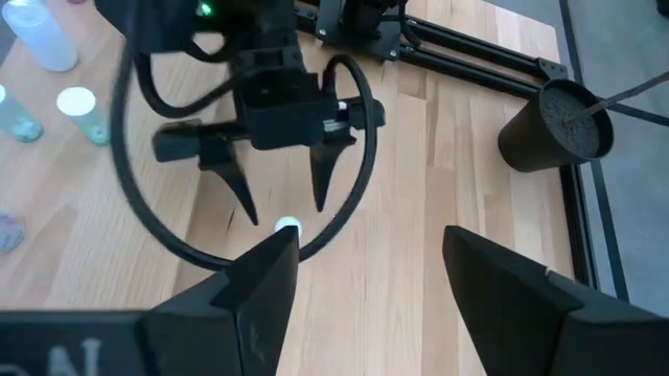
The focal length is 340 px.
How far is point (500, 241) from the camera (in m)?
0.47
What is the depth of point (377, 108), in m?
0.27
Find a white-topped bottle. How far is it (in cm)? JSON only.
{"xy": [49, 48], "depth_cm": 30.1}
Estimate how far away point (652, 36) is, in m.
2.58
